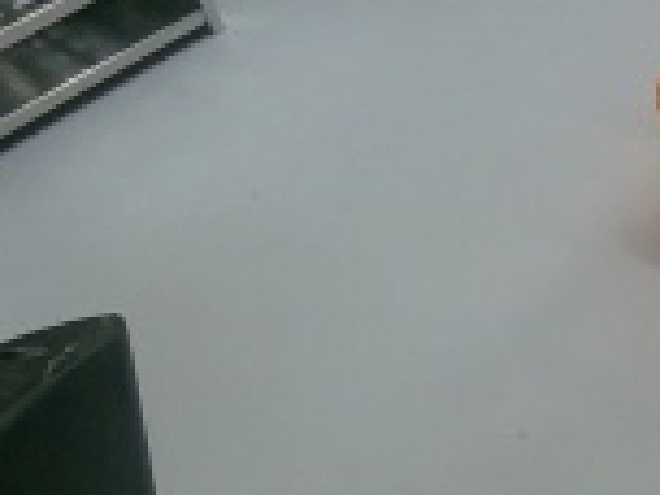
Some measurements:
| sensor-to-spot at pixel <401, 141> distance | 34.2 cm |
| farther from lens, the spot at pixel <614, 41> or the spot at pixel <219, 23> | The spot at pixel <219, 23> |
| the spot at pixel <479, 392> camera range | 23.5 cm |
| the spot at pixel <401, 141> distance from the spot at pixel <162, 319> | 10.3 cm |
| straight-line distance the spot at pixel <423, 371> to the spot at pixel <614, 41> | 17.0 cm |
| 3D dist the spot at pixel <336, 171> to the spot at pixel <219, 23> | 15.1 cm |
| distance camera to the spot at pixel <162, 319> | 30.5 cm |
